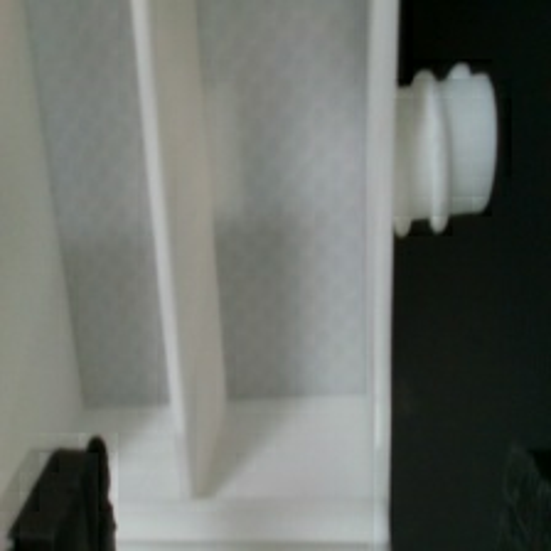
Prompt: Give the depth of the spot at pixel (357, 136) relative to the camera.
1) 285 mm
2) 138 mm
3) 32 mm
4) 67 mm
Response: 2

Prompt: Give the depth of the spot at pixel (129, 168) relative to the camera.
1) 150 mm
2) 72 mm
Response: 1

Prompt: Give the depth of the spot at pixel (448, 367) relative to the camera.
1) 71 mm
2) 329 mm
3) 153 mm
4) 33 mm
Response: 3

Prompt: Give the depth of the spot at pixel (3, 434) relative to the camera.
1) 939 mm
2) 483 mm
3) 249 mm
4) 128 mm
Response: 4

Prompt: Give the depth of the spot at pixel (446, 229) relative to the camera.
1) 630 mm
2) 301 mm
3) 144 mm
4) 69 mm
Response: 3

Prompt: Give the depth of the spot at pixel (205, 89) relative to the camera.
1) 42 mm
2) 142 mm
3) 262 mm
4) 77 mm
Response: 2

